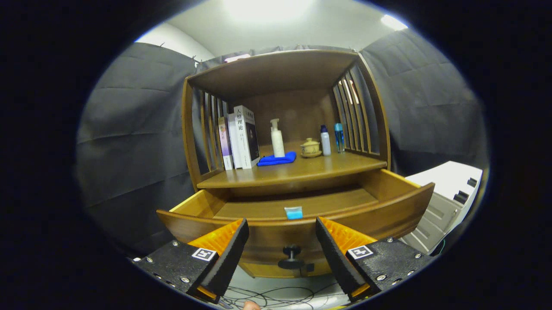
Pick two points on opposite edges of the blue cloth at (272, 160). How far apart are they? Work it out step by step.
Actual span ≈ 14.8 cm
Edge pixels: (257, 164), (296, 156)
Span in the image = √((296 − 257)² + (164 − 156)²) = 40 px
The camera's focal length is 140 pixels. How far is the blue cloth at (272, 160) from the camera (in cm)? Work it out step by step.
Depth = focal length × actual span / span in the image = 140 × 14.8 / 40 = 51.8 cm
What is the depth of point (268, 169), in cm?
44.3
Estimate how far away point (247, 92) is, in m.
0.545
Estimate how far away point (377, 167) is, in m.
0.291
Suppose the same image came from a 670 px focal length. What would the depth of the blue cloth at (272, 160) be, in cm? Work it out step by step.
Depth = focal length × actual span / span in the image = 670 × 14.8 / 40 = 247.9 cm
